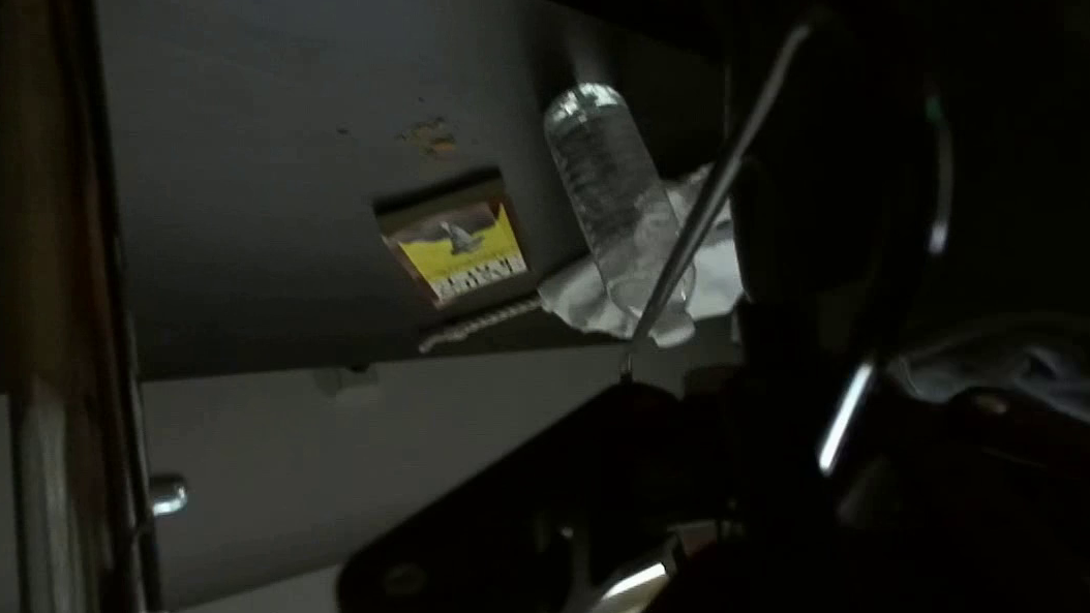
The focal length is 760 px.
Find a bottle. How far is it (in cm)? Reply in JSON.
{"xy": [601, 157], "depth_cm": 51.1}
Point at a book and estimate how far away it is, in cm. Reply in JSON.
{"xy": [449, 237], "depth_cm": 62.1}
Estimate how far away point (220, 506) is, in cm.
100.4
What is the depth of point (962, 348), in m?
0.51
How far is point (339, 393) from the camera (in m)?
1.18
